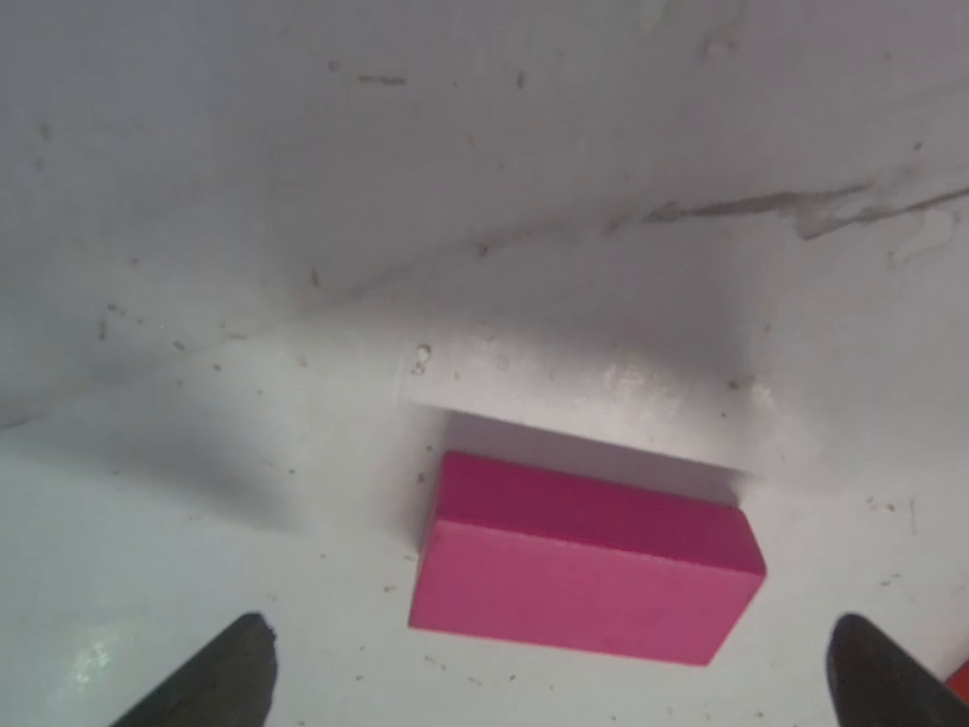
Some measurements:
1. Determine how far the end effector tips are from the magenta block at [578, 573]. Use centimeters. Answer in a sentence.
Right now, the magenta block at [578, 573] is 1.2 centimeters from the gripper tips.
